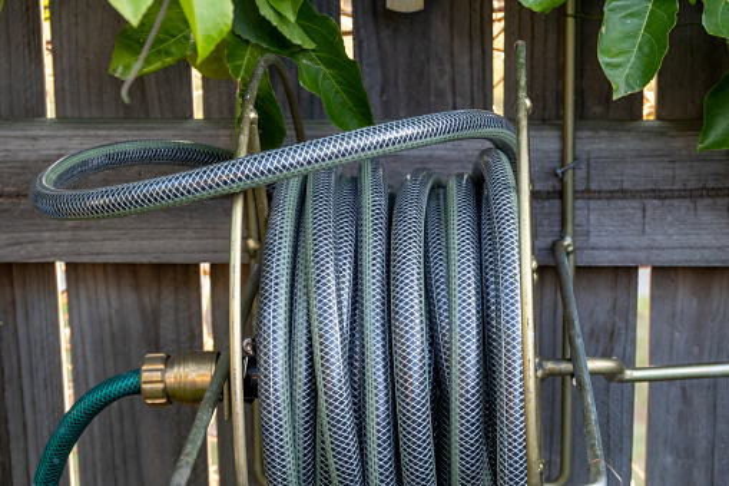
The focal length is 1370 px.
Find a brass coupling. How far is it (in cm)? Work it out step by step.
Pixel: (176, 377)
Edges: (142, 387), (216, 361)
Size in the image = sqrt((216 - 142)**2 + (387 - 361)**2) = 78 px
Physical size ~ 4.0 cm
Depth = focal length * physical size / size in the image = 1370 * 4.0 / 78 = 70.3 cm
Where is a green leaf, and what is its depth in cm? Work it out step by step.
Pixel: (265, 92)
Edges: (231, 32), (279, 145)
Size in the image = sqrt((279 - 231)**2 + (145 - 32)**2) = 123 px
Physical size ~ 7.0 cm
Depth = focal length * physical size / size in the image = 1370 * 7.0 / 123 = 78.0 cm
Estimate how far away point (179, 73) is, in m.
0.86
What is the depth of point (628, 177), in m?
0.84
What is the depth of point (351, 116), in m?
0.78
